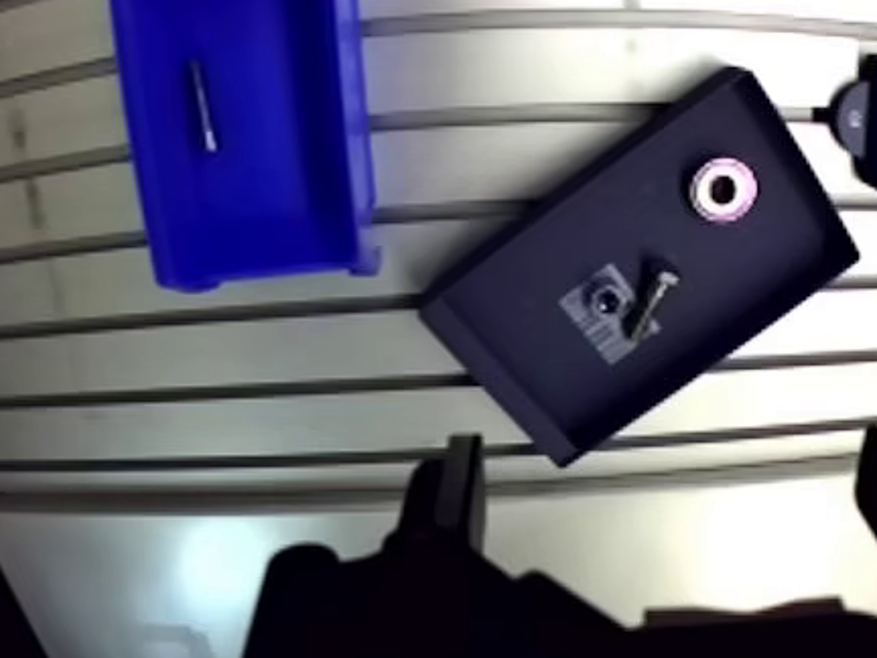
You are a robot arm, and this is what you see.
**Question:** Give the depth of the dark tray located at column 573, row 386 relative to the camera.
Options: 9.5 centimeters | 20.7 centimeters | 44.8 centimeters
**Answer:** 44.8 centimeters

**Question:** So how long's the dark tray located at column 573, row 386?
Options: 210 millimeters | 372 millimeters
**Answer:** 210 millimeters

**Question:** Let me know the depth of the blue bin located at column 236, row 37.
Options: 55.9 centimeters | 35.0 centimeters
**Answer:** 35.0 centimeters

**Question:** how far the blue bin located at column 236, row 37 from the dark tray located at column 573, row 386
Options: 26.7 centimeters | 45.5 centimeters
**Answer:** 26.7 centimeters

